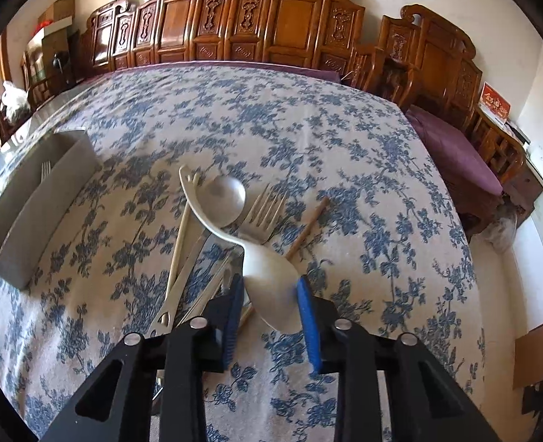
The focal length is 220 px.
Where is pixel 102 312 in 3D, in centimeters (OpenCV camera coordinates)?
(-13.5, 7.1, 12.7)

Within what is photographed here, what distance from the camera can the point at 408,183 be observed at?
0.262 metres

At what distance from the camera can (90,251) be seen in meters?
0.155

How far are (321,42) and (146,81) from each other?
903mm

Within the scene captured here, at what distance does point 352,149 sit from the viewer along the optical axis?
288 mm

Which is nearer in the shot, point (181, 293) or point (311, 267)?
point (181, 293)

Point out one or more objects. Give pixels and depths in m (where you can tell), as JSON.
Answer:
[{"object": "metal spoon", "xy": [225, 197], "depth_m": 0.208}, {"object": "tray", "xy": [38, 208]}, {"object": "brown chopstick", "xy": [307, 225], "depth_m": 0.198}, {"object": "metal fork", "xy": [265, 215], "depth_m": 0.201}]

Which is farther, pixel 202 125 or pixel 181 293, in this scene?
pixel 202 125

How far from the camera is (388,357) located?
0.198 ft

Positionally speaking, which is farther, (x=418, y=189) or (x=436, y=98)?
(x=436, y=98)

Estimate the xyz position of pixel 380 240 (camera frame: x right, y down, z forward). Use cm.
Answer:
(10.7, 1.8, 19.8)

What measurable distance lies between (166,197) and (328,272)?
167mm

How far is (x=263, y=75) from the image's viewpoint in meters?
0.468

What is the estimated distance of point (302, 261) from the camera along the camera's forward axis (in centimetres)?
17.6

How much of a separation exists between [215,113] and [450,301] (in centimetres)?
40.0

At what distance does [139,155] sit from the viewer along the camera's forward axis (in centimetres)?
24.1

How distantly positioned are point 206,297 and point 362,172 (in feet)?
0.743

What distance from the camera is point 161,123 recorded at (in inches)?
11.36
